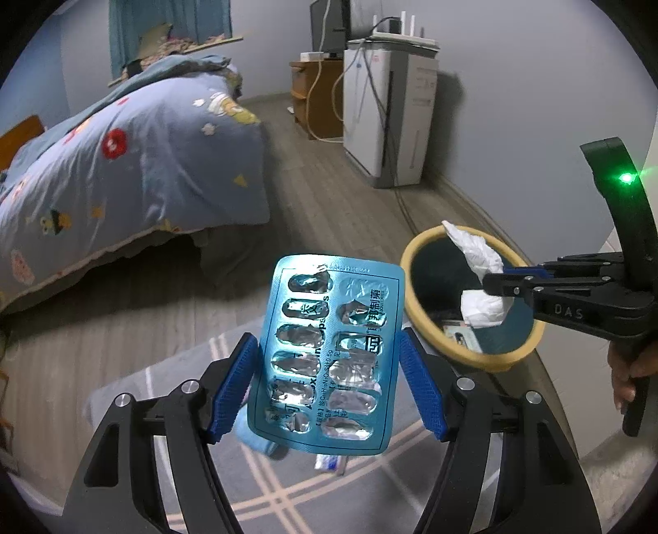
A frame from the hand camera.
depth reading for the surface at (204, 203)	19.9 in.
excess range of the surface at (478, 339) relative to the surface at (342, 419)	15.1 in.
measured depth of the surface at (352, 147)	42.9 in.
